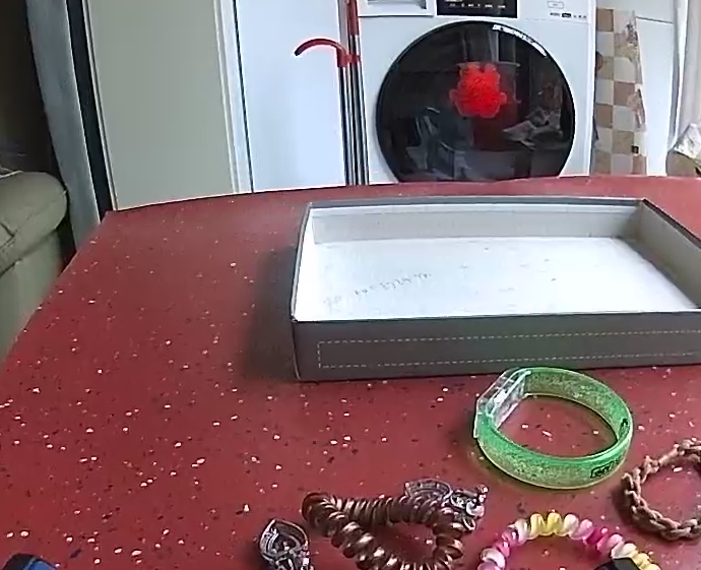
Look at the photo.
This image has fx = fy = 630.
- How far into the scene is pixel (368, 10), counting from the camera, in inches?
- 53.0 in
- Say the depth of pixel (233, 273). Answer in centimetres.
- 46.6 cm
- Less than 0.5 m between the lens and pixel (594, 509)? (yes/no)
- Yes
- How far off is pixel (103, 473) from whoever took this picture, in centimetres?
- 26.3 cm
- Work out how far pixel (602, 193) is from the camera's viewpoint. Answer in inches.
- 24.9 in
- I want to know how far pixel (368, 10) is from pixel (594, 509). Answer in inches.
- 52.4 in
